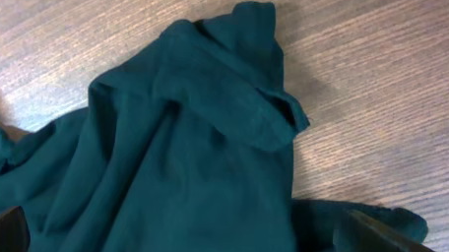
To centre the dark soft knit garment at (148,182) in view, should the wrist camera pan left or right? Left.
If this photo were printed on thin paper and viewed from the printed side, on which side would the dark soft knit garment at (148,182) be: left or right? Left.
